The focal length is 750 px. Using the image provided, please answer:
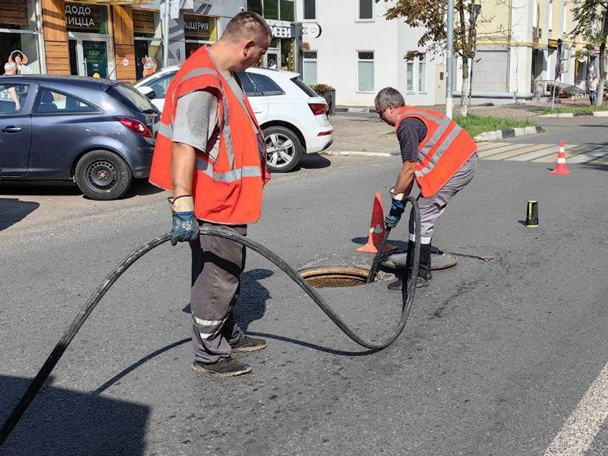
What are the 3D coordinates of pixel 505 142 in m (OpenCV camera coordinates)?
(5.04, -2.13, 18.66)

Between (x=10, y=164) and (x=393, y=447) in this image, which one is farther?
(x=10, y=164)

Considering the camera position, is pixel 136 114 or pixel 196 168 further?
pixel 136 114

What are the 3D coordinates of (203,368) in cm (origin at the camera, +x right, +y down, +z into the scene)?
(-57, 80, 424)

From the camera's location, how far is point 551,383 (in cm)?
404

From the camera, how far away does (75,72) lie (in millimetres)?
20109

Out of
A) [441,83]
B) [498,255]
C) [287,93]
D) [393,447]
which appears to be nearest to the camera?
[393,447]

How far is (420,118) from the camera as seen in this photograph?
18.6 feet

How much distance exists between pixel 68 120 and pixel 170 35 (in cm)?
1415

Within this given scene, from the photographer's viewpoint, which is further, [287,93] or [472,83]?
[472,83]

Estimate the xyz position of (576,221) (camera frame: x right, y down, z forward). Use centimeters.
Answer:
(308, -7, 843)

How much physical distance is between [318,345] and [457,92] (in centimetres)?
4149

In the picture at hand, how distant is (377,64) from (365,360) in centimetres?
3321

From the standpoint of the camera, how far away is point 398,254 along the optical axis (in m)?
6.79

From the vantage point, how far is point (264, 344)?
4617 millimetres

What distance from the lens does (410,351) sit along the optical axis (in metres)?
4.55

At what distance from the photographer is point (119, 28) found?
21094 millimetres

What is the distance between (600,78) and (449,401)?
35.9 m

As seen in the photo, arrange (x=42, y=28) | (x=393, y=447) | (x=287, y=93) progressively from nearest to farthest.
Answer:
(x=393, y=447)
(x=287, y=93)
(x=42, y=28)

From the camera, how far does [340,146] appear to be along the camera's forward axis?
1725 centimetres

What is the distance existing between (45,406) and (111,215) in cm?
545

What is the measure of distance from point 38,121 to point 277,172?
4343 mm

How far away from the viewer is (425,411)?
3.72 meters
